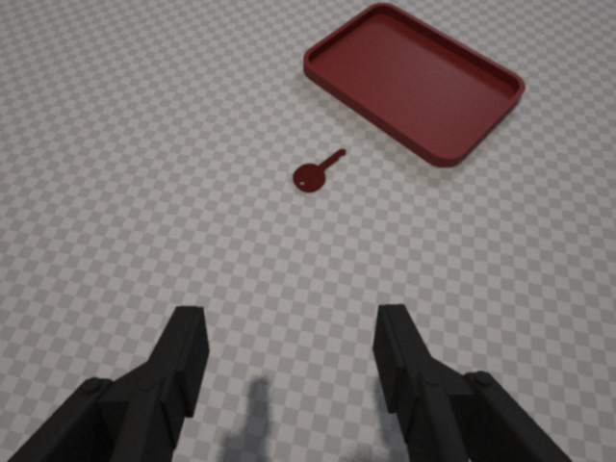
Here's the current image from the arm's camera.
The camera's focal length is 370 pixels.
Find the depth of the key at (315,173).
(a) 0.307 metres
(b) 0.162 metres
(a)
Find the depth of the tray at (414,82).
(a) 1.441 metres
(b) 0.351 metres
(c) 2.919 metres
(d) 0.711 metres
(b)
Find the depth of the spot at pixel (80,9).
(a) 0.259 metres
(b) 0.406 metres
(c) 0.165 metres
(b)
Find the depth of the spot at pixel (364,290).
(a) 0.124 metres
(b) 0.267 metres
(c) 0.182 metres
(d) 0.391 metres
(b)
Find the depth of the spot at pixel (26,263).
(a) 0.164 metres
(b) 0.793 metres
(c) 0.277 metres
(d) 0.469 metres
(c)
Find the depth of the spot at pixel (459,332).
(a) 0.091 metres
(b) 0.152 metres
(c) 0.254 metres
(c)
